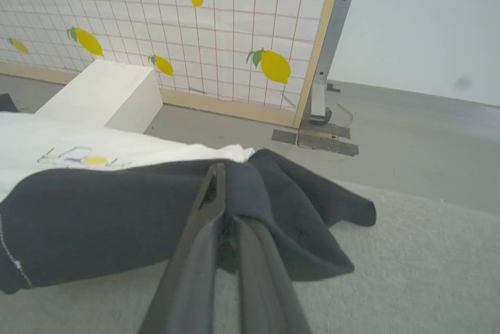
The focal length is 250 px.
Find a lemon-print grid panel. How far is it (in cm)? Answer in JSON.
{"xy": [195, 31], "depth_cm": 66.6}
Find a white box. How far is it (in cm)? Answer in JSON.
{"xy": [107, 94], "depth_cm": 72.0}
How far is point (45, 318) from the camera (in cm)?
17.0
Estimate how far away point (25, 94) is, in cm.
100.0
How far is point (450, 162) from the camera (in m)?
0.692
